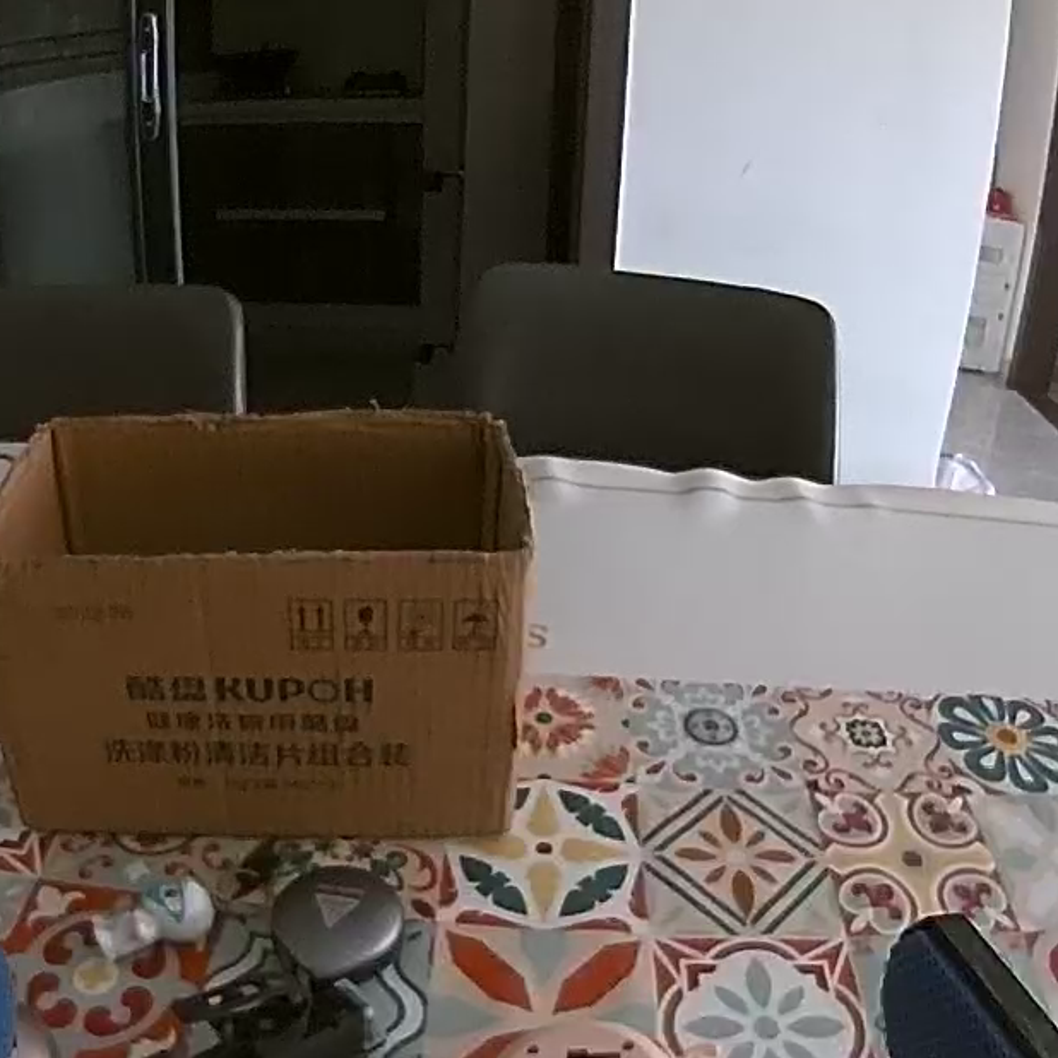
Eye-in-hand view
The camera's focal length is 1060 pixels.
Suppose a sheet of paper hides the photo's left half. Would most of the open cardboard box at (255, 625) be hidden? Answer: yes
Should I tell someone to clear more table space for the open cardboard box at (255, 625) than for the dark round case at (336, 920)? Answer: yes
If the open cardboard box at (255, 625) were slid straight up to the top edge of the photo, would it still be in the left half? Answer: yes
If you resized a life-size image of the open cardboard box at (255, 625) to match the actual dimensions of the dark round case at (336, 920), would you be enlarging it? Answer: no
